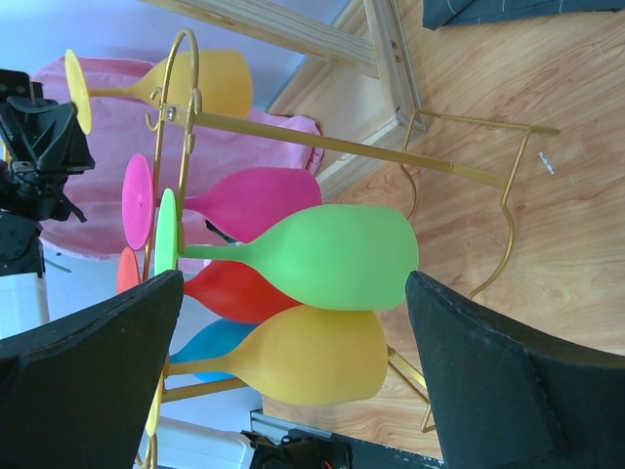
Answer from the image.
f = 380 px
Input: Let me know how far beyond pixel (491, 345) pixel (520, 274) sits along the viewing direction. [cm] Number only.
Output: 29.9
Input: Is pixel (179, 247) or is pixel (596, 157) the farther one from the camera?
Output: pixel (596, 157)
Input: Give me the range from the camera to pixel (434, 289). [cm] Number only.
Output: 12.4
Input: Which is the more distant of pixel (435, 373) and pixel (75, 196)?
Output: pixel (75, 196)
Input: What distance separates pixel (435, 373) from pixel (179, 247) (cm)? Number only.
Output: 14.4
